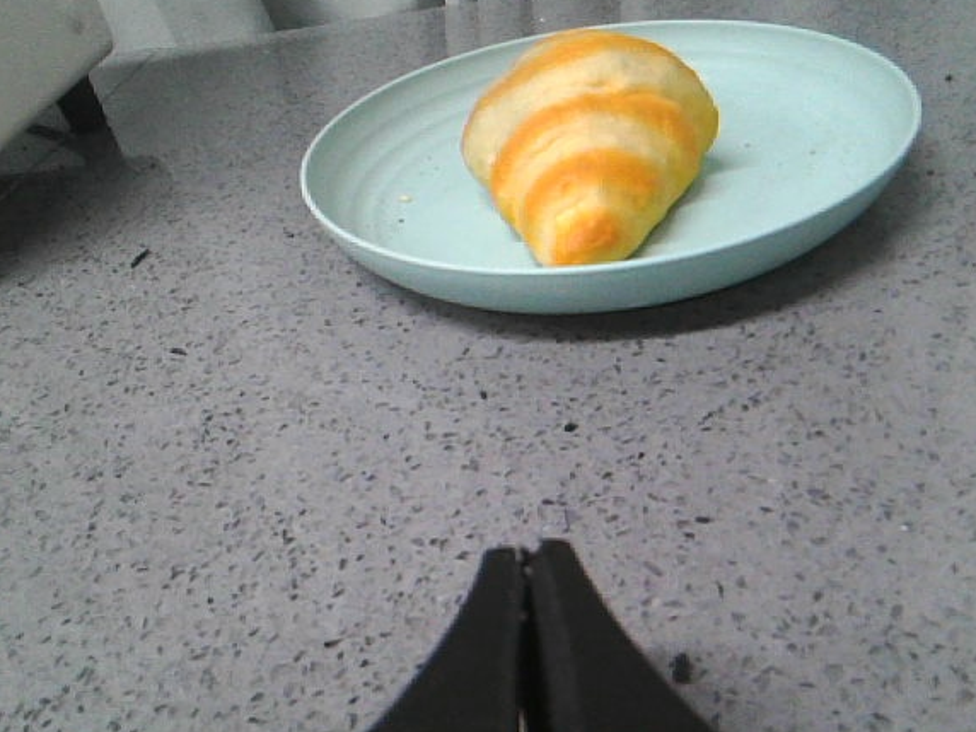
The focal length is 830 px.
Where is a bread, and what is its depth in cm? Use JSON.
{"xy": [591, 137], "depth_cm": 24.4}
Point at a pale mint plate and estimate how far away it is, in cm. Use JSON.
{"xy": [819, 111], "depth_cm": 30.3}
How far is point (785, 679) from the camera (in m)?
0.143
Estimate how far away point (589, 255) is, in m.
0.234
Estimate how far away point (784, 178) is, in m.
0.279
